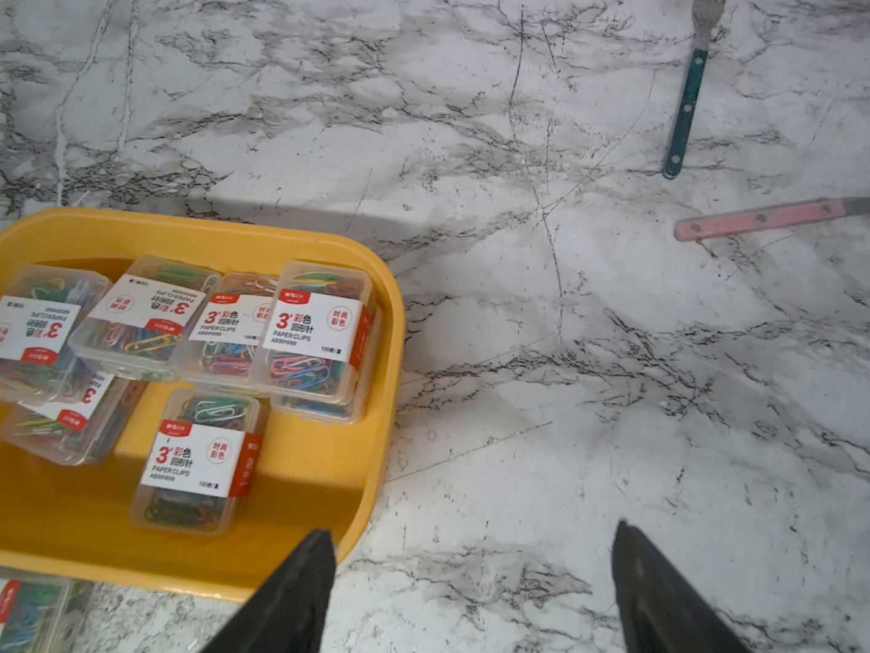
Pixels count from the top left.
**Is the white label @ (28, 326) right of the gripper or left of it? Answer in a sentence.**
Relative to the gripper, the white label @ (28, 326) is on the left.

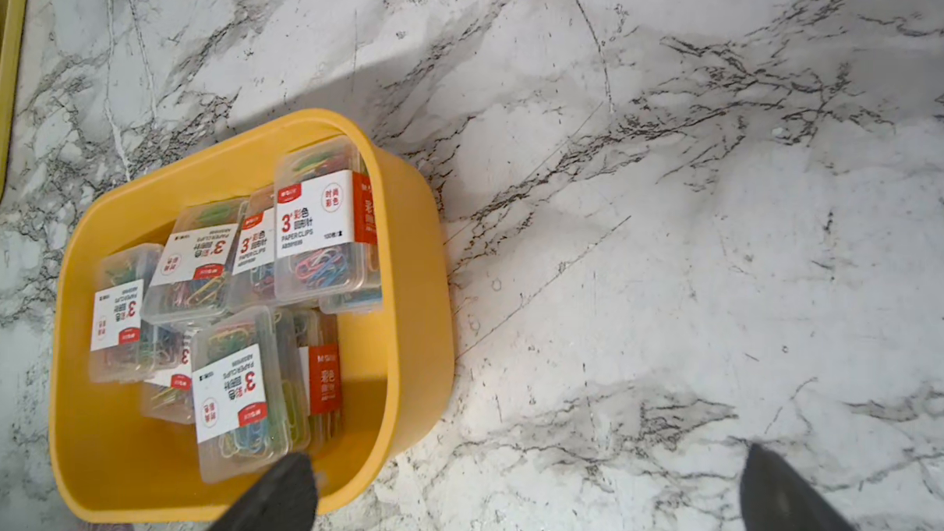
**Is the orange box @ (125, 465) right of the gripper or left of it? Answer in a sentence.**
Relative to the gripper, the orange box @ (125, 465) is on the left.

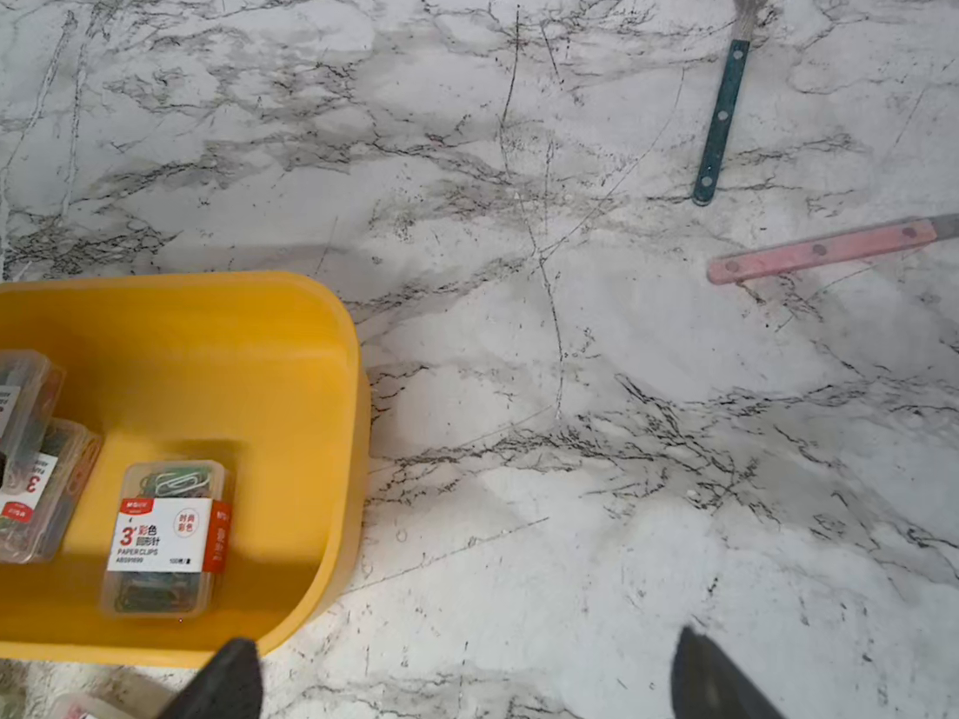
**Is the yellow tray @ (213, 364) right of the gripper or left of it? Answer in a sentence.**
Relative to the gripper, the yellow tray @ (213, 364) is on the left.

